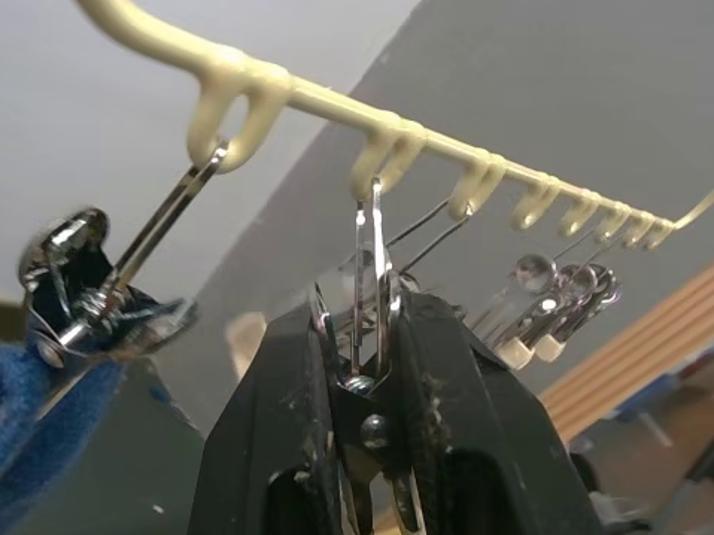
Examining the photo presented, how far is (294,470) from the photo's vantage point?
6.4 centimetres

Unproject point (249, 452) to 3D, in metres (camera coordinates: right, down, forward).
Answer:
(-0.012, 0.021, 0.066)

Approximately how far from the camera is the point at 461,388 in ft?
0.23

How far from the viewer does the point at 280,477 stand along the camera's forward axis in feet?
0.21

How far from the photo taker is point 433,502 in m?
0.07

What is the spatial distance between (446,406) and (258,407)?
23 millimetres

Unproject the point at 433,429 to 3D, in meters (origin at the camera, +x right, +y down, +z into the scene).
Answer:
(0.009, 0.018, 0.067)

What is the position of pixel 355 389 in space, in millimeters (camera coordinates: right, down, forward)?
(0, 18, 87)

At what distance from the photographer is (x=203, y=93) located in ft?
0.30

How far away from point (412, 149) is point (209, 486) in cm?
7.8

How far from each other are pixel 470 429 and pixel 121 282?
6.6 cm

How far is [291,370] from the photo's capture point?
7.8 cm

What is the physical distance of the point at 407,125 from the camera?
114mm

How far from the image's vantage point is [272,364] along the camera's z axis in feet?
0.26

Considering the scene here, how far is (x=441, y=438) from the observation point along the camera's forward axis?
65 mm
